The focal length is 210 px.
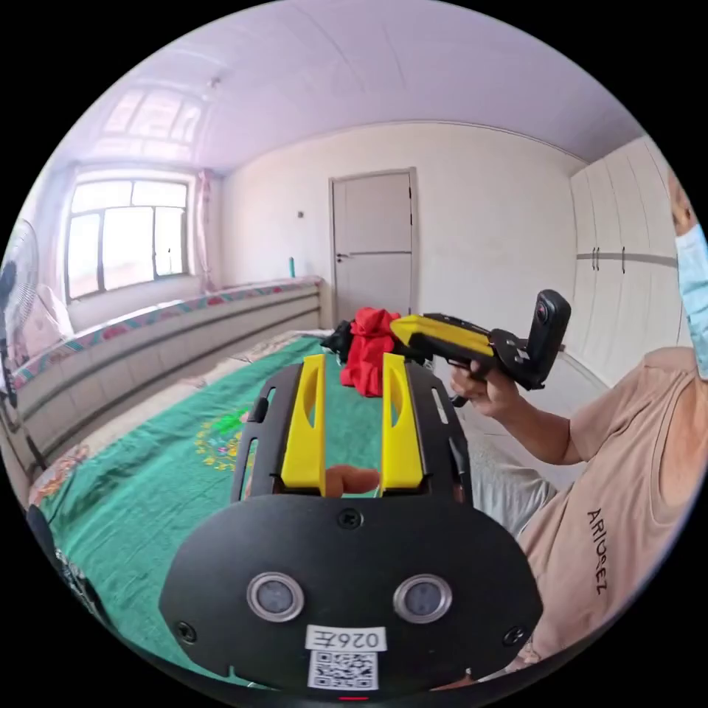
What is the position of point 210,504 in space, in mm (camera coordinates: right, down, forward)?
(-374, 363, 377)

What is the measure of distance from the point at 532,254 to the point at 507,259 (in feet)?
1.574

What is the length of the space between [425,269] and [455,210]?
3.416ft

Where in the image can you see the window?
[125,233]

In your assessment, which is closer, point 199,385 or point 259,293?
point 199,385

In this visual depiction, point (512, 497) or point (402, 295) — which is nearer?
point (512, 497)

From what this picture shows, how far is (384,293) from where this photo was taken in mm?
3236

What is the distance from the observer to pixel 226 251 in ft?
12.112

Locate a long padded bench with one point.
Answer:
(147, 332)

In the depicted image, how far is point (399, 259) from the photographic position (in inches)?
116.52

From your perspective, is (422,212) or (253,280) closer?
(422,212)

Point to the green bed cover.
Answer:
(162, 479)

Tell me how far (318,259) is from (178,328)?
8.394ft

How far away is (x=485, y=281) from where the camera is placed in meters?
2.687

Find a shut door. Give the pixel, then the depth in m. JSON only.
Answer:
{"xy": [372, 243], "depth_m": 2.965}

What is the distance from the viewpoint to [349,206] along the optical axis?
2792 mm

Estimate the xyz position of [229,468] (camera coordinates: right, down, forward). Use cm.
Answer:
(-37.4, 31.2, 49.8)

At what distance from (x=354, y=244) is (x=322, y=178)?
135.4 cm

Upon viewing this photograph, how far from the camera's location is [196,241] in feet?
10.284

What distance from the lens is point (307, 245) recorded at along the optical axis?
3248 millimetres

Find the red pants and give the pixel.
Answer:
(366, 352)

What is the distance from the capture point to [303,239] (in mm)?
3218
